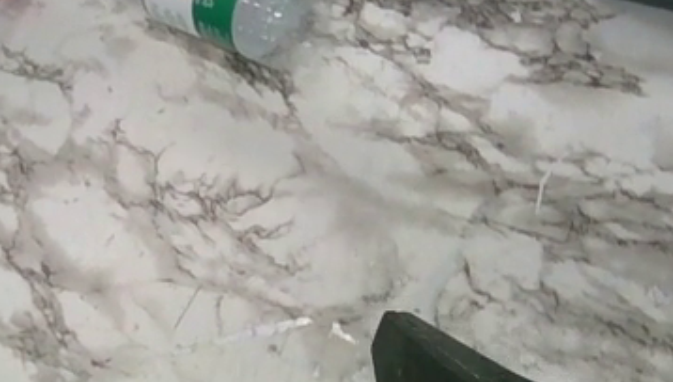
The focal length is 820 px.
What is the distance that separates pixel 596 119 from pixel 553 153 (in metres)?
0.030

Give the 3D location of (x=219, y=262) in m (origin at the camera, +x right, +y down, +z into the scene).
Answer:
(-0.074, 0.045, 0.509)

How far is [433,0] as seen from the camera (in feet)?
1.831

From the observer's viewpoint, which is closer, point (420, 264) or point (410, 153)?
point (420, 264)

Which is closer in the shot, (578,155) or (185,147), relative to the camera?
(578,155)

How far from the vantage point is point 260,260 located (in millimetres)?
502

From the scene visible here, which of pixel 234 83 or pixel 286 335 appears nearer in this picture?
pixel 286 335

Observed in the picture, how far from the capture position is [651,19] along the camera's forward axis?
506 millimetres

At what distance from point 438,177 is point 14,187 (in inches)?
12.38

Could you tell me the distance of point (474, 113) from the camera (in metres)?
0.509

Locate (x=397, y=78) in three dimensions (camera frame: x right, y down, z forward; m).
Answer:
(0.036, -0.071, 0.537)

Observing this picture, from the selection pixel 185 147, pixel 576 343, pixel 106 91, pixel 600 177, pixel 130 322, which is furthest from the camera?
pixel 106 91

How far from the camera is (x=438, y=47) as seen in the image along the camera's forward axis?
53.9 centimetres

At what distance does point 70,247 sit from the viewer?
547mm

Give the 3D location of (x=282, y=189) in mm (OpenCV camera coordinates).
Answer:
(-35, -1, 521)

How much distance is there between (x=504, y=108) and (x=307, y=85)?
12.8cm

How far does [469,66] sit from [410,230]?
0.112 m

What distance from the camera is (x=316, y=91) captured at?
54.9cm

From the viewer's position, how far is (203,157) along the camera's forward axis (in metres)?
0.550

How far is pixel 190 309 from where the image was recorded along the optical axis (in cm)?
49.9

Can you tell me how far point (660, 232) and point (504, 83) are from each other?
0.124m

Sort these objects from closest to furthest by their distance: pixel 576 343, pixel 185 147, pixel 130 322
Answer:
pixel 576 343
pixel 130 322
pixel 185 147
